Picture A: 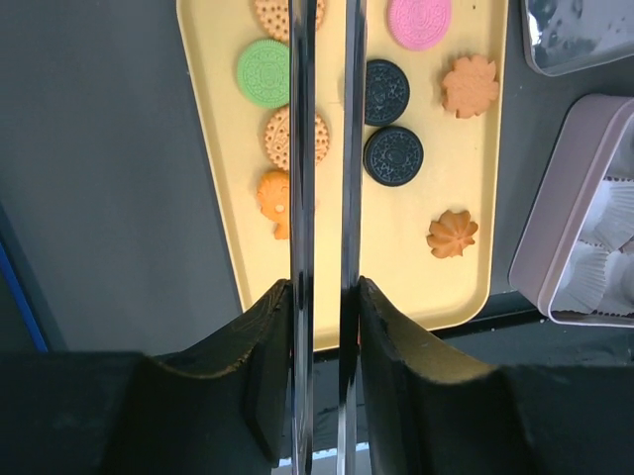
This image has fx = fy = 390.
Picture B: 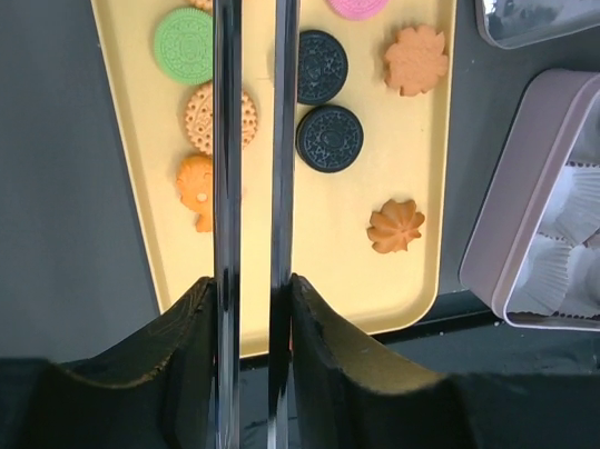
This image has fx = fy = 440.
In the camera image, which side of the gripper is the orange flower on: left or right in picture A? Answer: right
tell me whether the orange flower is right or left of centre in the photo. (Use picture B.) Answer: right
